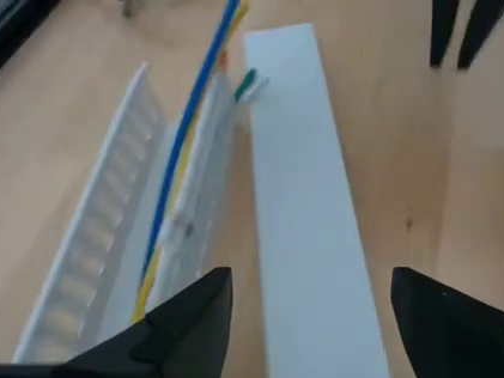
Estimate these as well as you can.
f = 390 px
How far does the white flat strip @ 308,227 sit from the gripper fingertips? Something like 9.0 cm.
